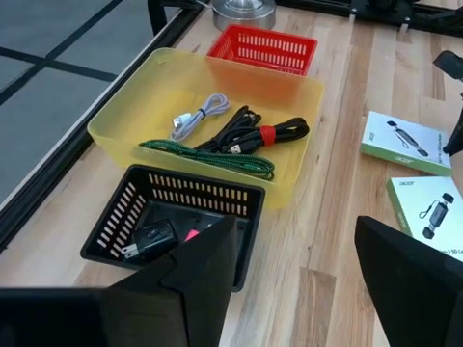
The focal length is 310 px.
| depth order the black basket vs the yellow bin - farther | yellow bin |
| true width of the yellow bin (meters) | 0.260 |
